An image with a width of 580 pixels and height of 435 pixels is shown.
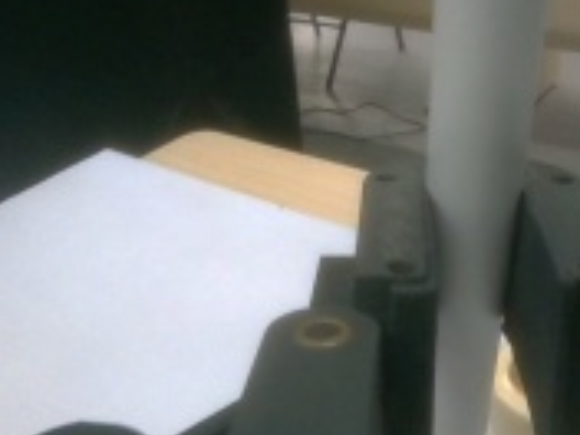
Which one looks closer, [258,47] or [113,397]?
[113,397]

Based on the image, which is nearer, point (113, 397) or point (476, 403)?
point (476, 403)

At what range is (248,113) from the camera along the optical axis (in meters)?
1.432

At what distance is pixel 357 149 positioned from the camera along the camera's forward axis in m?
2.028

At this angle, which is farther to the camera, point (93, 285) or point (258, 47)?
point (258, 47)

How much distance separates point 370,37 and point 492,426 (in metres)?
2.678

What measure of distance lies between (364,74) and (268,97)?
1.127m

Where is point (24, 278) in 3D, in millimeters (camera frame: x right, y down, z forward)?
(-163, 37, 484)

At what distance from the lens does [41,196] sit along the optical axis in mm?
573

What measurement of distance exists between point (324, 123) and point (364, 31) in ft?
2.663

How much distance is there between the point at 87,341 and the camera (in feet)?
1.388

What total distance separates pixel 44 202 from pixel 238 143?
0.169 metres

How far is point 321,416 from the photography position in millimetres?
57

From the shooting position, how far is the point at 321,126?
7.149 feet

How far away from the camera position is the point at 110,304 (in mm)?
449

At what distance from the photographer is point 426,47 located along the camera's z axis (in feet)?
8.562

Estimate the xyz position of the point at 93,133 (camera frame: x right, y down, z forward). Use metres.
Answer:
(-0.295, -0.132, 1.156)
